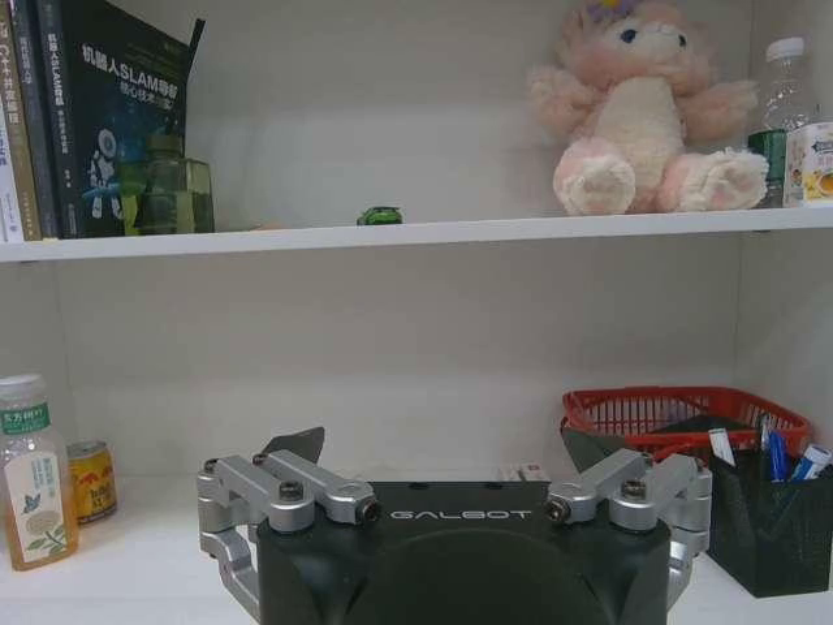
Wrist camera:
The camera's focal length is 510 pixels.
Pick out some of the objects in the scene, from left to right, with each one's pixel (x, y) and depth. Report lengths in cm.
black book: [34, 138]; 52.0 cm
clear plastic bottle: [37, 499]; 54.1 cm
yellow drink can: [90, 464]; 62.5 cm
black book: [115, 80]; 57.3 cm
green glass bottle: [169, 193]; 58.4 cm
red plastic basket: [633, 414]; 71.6 cm
pink plush toy: [635, 86]; 56.1 cm
black mesh pen holder: [775, 539]; 45.5 cm
blue pen: [777, 449]; 50.6 cm
clear plastic bottle: [789, 100]; 54.0 cm

